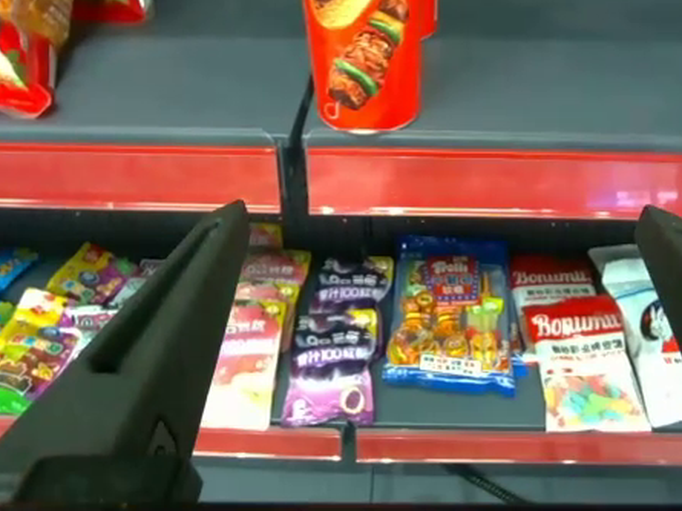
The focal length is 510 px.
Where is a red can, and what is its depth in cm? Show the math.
Pixel: (368, 43)
Edge pixels: (310, 46), (420, 46)
Apparent size = 420 - 310 = 110 px
True size ~ 6.0 cm
Distance = focal length * true size / apparent size = 510 * 6.0 / 110 = 27.8 cm
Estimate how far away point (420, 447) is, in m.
0.593
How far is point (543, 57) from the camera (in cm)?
37.2
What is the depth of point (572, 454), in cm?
60.1
